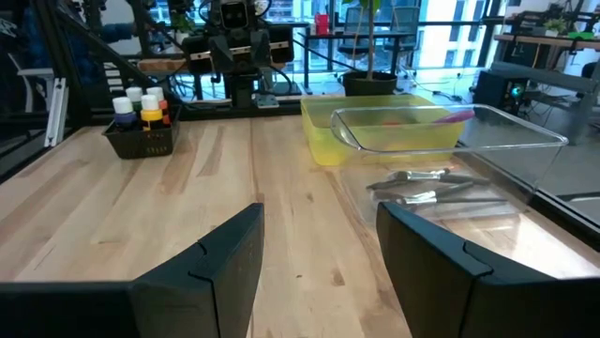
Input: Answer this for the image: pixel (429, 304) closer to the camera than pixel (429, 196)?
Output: yes
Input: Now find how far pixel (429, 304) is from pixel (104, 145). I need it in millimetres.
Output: 655 mm
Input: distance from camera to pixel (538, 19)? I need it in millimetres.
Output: 3195 mm
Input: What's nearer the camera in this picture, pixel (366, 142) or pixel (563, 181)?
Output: pixel (366, 142)
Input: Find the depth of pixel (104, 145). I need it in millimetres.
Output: 585 mm
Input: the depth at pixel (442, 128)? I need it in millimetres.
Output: 484 mm
